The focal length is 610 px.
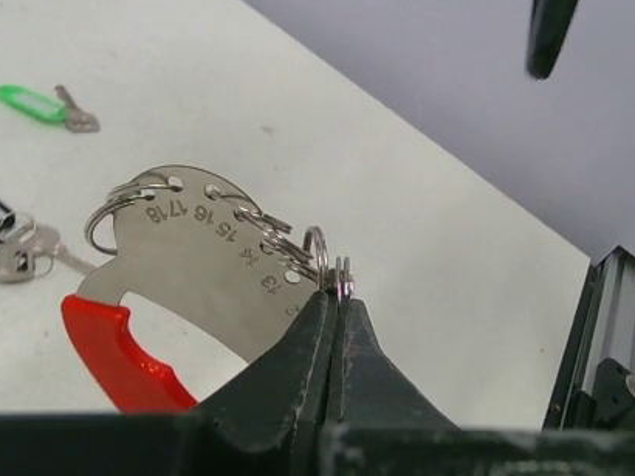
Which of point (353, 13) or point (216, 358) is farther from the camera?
point (353, 13)

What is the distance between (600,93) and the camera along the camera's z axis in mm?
604

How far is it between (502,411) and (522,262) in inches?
7.48

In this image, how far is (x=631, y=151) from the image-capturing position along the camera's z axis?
24.12 inches

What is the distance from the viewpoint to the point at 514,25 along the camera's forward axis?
0.62 metres

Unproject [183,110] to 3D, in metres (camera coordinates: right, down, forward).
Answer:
(-0.109, -0.104, 0.507)

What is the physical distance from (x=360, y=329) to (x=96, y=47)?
478 millimetres

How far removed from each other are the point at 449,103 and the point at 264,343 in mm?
580

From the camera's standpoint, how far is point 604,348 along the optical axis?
52.6 cm

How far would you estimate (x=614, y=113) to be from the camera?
0.61m

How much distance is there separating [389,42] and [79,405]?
1.750 ft

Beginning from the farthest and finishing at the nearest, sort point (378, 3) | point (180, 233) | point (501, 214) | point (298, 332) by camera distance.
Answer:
point (378, 3) > point (501, 214) > point (180, 233) > point (298, 332)

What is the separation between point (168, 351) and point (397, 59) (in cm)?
47.7

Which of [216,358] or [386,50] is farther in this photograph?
[386,50]

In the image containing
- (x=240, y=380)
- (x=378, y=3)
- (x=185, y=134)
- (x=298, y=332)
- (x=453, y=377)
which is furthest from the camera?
(x=378, y=3)

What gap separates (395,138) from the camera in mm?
629

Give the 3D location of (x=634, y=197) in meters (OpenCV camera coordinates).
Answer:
(0.340, -0.043, 0.630)

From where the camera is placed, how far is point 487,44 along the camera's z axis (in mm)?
640

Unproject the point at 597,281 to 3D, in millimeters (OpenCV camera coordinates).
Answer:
(291, 45, 615)

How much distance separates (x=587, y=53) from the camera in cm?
59.5

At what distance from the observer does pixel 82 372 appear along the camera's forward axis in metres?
0.31

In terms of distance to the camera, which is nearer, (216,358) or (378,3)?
(216,358)

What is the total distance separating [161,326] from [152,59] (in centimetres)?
28.5
